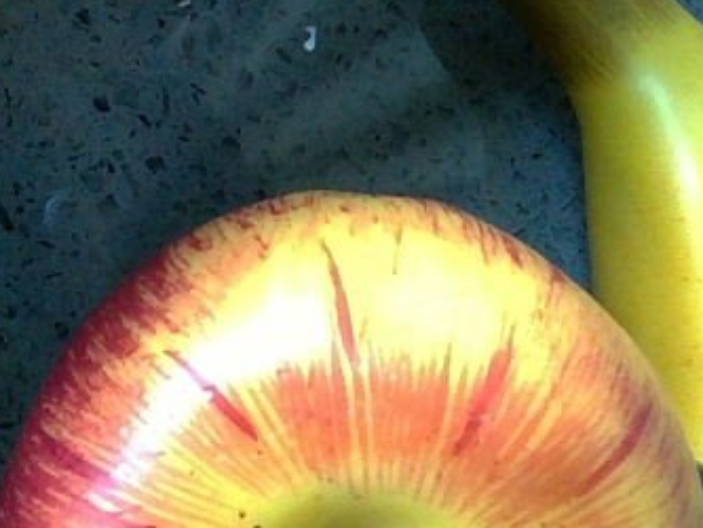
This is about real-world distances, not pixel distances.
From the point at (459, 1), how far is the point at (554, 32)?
Roughly 18 millimetres in a straight line.
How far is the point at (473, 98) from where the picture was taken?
Maybe 143 millimetres.
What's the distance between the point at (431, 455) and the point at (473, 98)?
Around 86 millimetres, point to point.
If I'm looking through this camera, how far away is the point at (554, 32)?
The camera is 132 millimetres from the point at (554, 32).
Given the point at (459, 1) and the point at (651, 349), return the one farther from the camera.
The point at (459, 1) is farther.
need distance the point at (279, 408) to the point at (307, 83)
approx 76 millimetres
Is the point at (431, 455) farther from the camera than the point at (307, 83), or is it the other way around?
The point at (307, 83), it's more distant.
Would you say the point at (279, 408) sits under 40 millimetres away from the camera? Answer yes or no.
no
